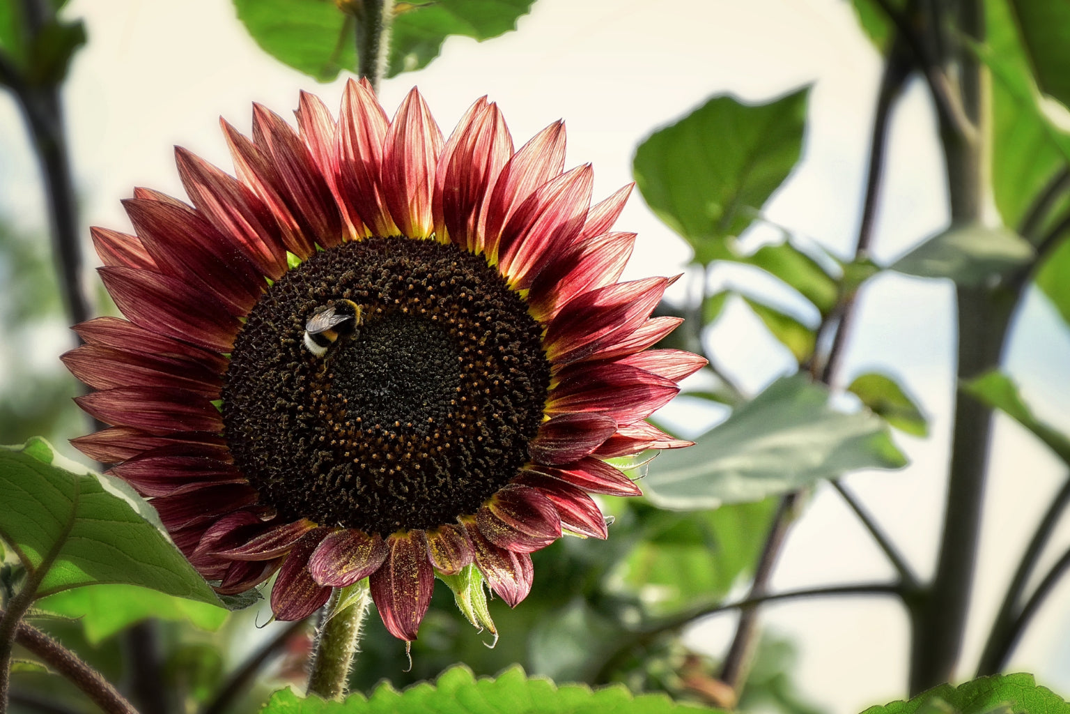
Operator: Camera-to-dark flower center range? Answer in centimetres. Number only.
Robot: 34.2
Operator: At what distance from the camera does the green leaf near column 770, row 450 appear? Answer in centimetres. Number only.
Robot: 38.0
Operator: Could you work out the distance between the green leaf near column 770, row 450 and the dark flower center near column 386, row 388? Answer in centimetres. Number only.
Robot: 10.0
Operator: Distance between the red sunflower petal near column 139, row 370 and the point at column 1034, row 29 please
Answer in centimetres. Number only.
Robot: 36.6
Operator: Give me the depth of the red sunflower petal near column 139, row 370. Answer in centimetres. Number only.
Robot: 34.6
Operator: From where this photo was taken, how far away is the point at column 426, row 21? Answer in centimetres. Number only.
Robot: 40.5
